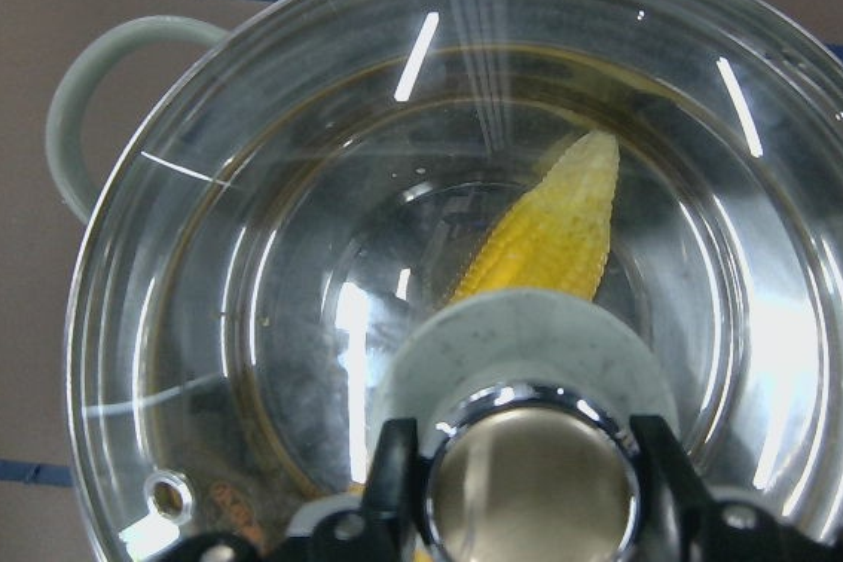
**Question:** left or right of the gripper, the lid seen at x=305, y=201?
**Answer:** Left, as far as I can tell.

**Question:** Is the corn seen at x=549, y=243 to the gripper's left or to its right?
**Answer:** The answer is right.

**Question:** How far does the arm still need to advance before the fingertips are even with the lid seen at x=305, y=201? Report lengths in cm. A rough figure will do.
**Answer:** 10 centimetres ahead.

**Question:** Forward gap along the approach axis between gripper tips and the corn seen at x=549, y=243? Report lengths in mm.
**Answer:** 68 millimetres along the approach axis.

